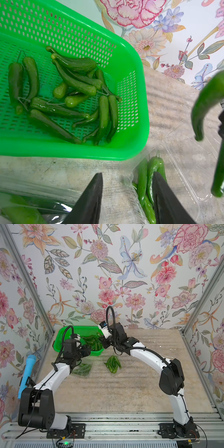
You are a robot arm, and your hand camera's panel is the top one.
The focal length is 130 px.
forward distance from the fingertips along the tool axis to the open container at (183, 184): 0.164 m
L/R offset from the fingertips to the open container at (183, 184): right 0.157 m
